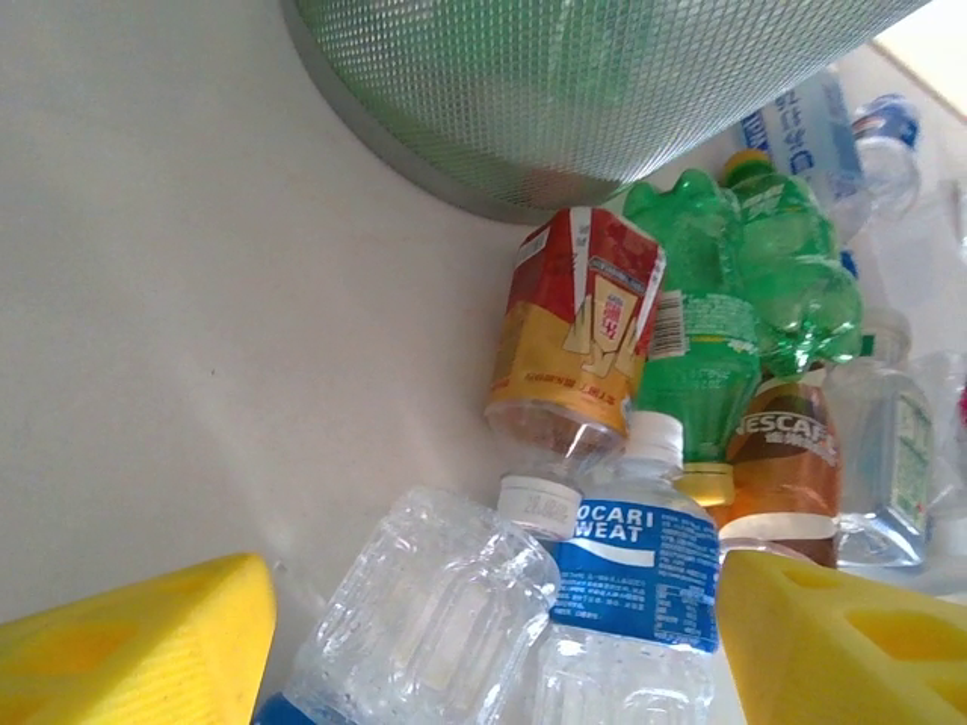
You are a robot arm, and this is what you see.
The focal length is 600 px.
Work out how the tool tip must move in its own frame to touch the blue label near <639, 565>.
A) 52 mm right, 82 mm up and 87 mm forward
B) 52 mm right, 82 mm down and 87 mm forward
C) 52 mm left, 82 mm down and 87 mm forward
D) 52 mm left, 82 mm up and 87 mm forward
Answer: B) 52 mm right, 82 mm down and 87 mm forward
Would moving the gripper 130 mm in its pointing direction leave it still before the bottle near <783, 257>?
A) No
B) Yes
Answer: B) Yes
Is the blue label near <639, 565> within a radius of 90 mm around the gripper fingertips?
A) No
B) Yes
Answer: A) No
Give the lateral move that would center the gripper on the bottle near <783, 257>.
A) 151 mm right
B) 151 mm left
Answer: A) 151 mm right
